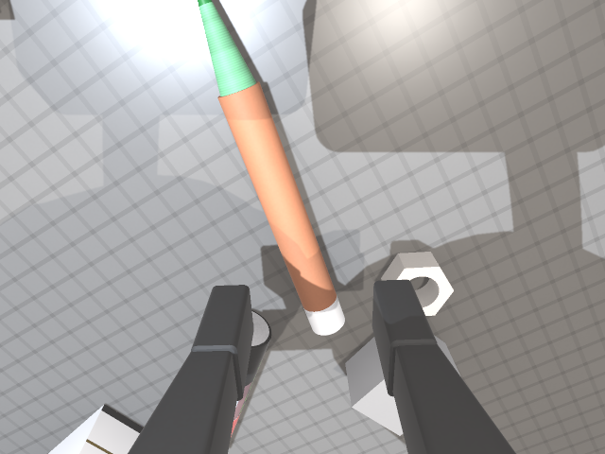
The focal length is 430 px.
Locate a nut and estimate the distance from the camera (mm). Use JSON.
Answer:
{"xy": [419, 268], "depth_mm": 136}

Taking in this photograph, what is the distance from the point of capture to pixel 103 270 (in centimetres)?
14.7

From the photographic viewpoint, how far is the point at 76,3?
0.112 metres

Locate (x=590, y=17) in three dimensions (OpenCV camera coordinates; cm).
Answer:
(7.8, -5.6, 11.5)

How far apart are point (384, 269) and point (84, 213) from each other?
0.101m

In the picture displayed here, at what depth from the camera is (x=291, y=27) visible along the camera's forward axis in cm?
11.5

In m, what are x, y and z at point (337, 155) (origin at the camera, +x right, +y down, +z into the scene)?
(0.011, -0.022, 0.131)

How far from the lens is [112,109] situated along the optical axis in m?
0.124

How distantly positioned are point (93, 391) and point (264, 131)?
0.424 ft

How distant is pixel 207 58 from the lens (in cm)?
11.8

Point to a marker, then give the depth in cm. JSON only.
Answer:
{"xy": [271, 175], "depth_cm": 12.0}

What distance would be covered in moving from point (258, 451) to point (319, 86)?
0.155m

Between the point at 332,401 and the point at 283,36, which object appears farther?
the point at 332,401

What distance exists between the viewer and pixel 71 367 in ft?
0.543

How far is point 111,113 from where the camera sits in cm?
12.4

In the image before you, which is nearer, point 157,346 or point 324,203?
point 324,203

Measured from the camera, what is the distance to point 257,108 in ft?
0.373

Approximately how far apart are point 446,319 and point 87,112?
0.138m

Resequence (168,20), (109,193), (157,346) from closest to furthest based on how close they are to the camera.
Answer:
(168,20) < (109,193) < (157,346)
